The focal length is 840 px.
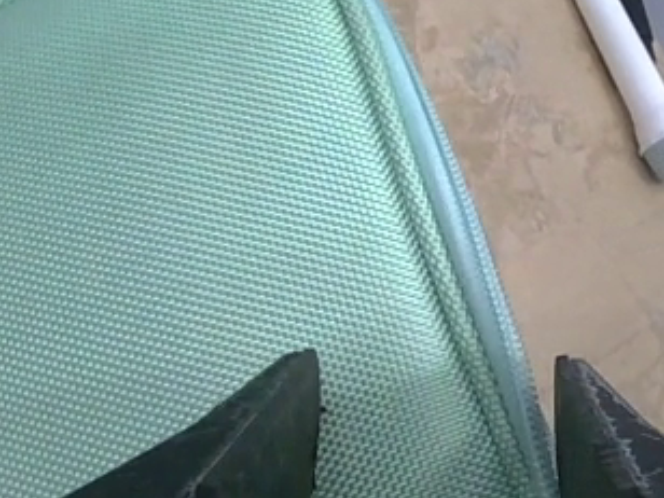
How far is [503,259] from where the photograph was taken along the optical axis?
530mm

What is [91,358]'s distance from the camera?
0.564 feet

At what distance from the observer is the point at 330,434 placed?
0.505 feet

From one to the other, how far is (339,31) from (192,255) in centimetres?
5.5

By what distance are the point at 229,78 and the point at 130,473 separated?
0.104 metres

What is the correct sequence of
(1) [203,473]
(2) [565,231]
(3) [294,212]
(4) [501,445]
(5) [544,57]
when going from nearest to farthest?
(1) [203,473]
(4) [501,445]
(3) [294,212]
(2) [565,231]
(5) [544,57]

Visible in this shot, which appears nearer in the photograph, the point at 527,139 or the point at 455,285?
the point at 455,285

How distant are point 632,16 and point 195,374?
615mm

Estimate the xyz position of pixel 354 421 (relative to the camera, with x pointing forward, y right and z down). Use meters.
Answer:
(0.153, 0.005, 0.031)

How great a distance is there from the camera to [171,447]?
105 mm

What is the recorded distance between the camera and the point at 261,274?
0.547ft

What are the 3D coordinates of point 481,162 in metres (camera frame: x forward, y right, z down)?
(0.555, 0.101, -0.058)

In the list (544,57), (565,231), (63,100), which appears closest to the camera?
(63,100)

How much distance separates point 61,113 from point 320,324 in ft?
0.250

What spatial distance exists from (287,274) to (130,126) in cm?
4.9

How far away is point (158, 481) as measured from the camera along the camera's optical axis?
9.3cm

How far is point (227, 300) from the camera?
6.58 inches

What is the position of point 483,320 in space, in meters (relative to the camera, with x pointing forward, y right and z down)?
(0.153, 0.028, 0.013)

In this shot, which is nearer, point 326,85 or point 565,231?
point 326,85

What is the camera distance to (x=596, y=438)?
0.099 meters

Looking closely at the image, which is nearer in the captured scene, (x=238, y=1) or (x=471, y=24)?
(x=238, y=1)

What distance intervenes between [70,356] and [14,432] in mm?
17

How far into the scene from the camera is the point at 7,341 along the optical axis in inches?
7.01
